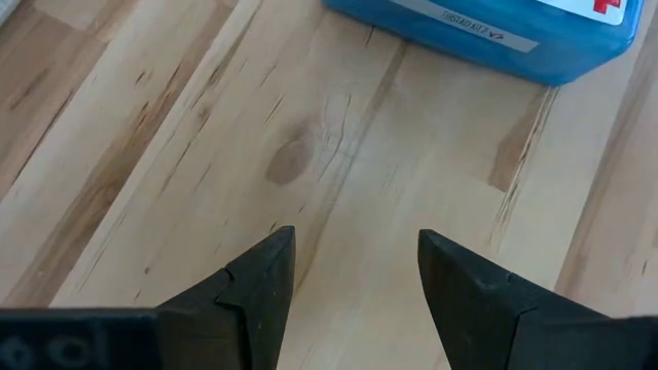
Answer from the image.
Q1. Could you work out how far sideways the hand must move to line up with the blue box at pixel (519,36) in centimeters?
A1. Should be 8.0 cm to the right.

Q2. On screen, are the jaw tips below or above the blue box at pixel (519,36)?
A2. The jaw tips appear below the blue box at pixel (519,36) in the image.

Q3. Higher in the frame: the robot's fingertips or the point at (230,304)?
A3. In the frame, the robot's fingertips appear higher than the point at (230,304).

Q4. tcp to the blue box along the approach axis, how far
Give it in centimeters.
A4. 7.7 cm.

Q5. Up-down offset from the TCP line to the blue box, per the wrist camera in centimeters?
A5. That's 7.0 cm up, gripper frame.

